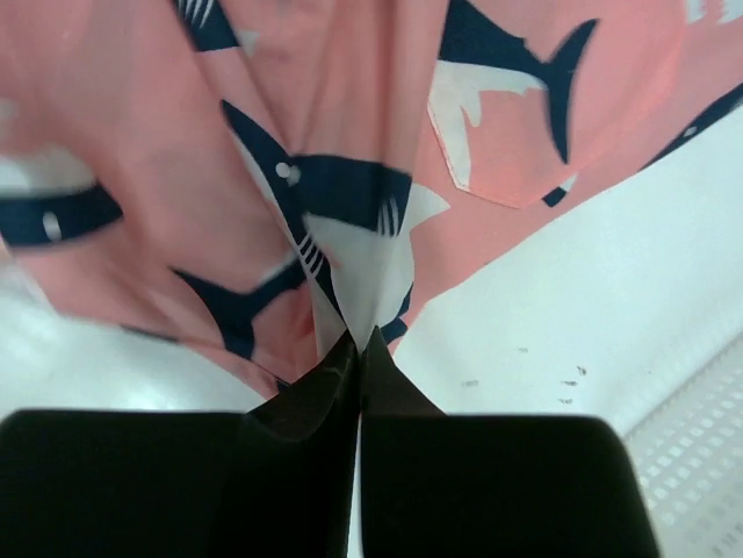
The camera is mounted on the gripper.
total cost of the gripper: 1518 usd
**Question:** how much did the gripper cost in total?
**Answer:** the gripper cost 1518 usd in total.

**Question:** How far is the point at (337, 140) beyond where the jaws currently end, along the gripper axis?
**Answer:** Around 2.5 inches

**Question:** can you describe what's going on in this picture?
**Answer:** a dark two-fingered gripper is pinching a piece of pink fabric printed with navy and white sharks. the fabric is bunched up where it's held, and there's a plain white surface underneath. a pale panel with rows of small holes shows in the lower right corner.

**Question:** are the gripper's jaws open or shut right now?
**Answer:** they're shut, with the cloth pinched at the tips.

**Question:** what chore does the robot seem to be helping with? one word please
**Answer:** laundry

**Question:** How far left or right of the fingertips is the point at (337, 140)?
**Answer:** 0.4 inches to the left

